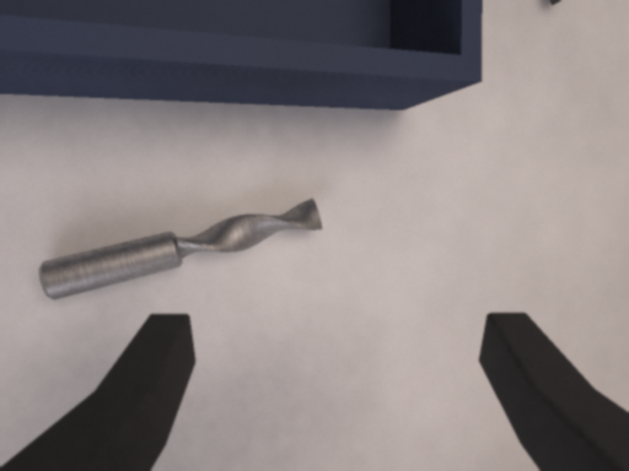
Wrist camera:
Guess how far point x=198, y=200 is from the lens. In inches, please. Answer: 5.8 in
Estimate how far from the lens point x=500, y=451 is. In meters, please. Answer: 0.196 m
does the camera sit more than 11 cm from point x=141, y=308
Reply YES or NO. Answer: YES
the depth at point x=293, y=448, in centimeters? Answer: 16.5 cm
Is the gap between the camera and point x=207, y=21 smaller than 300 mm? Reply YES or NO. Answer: YES
